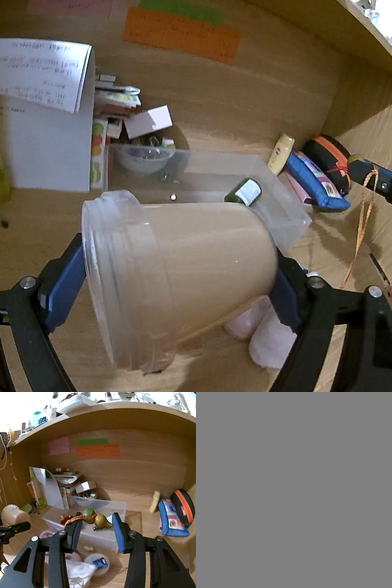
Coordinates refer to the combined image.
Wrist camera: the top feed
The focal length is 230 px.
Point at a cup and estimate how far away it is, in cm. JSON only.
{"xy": [173, 280], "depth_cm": 6.5}
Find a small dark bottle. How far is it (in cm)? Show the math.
Location: (244, 192)
Endpoints: (235, 186), (252, 204)
Apparent size = sqrt((252 - 235)^2 + (204 - 186)^2) = 25 px
True size: about 3.7 cm
Depth = focal length * true size / apparent size = 230 * 3.7 / 25 = 34.0 cm
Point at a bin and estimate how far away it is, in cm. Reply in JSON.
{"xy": [281, 208], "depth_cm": 31.3}
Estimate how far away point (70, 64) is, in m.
0.186
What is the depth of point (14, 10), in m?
0.238
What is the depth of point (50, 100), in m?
0.204
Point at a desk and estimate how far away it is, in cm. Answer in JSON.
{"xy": [24, 224], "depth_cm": 24.6}
